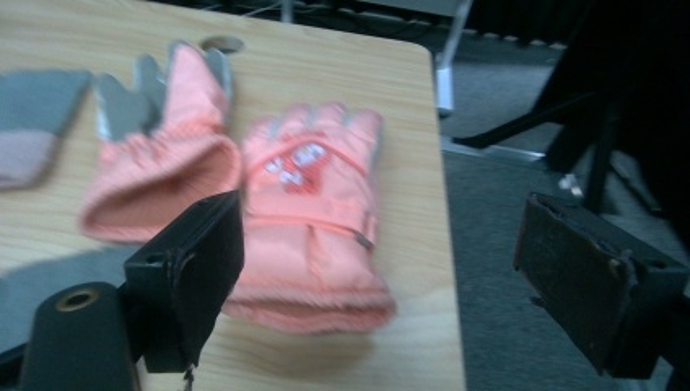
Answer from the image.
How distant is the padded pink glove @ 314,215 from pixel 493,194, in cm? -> around 108.9 centimeters
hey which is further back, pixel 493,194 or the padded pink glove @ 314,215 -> pixel 493,194
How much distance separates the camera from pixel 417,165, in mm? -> around 309 millimeters
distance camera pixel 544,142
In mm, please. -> around 1348 millimeters
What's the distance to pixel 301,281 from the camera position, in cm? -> around 16.8 centimeters
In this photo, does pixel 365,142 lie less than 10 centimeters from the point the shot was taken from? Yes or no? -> no
